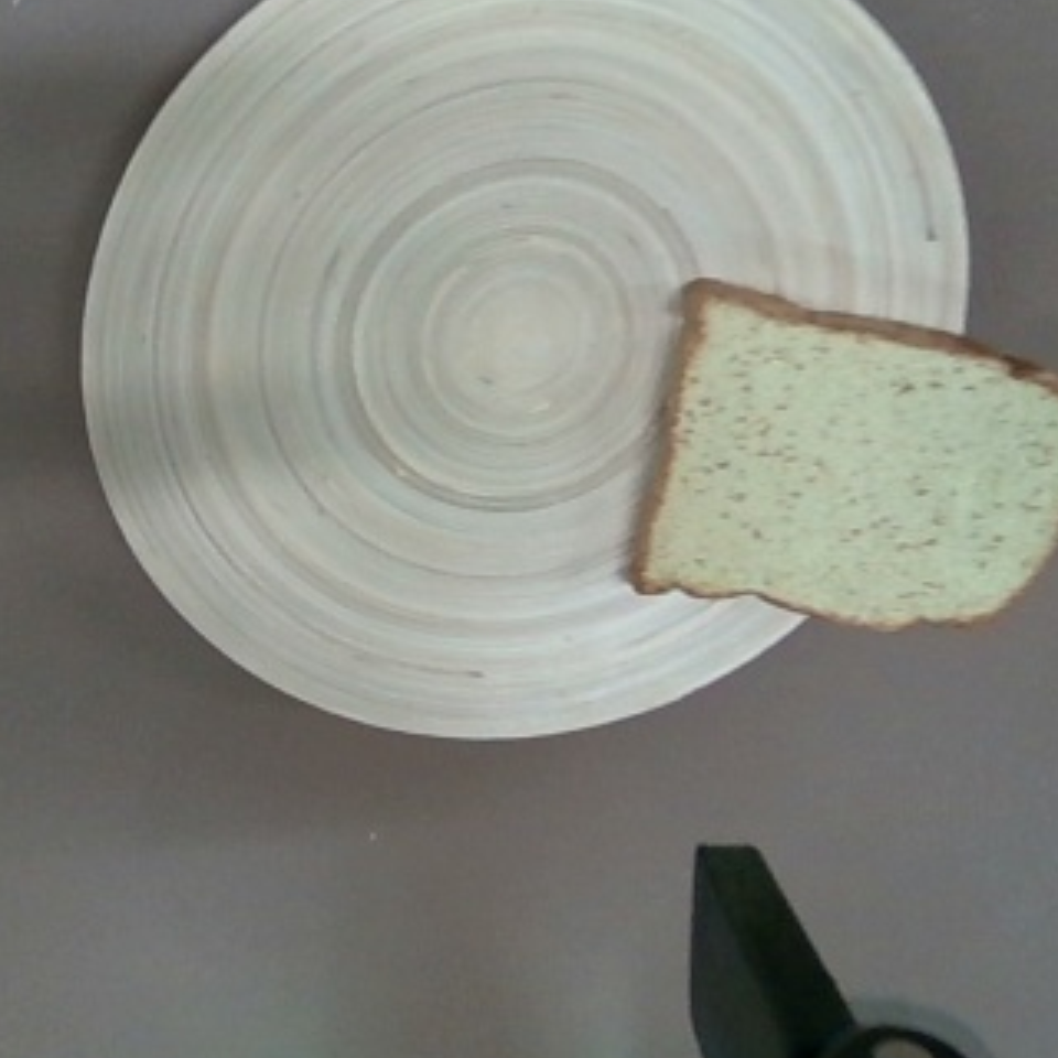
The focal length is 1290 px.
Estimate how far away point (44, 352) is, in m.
0.435
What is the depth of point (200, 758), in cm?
50.7
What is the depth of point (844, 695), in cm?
54.8
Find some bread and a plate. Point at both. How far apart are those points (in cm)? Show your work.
Bread: at (864, 471), depth ≈ 44.1 cm
Plate: at (408, 229), depth ≈ 42.6 cm
Gap in the image plane ≈ 17.7 cm
Depth gap = 44.1 - 42.6 = 1.5 cm
Total distance = sqrt(gap in the image plane^2 + depth gap^2) = sqrt(17.7^2 + 1.5^2) = 17.8 cm
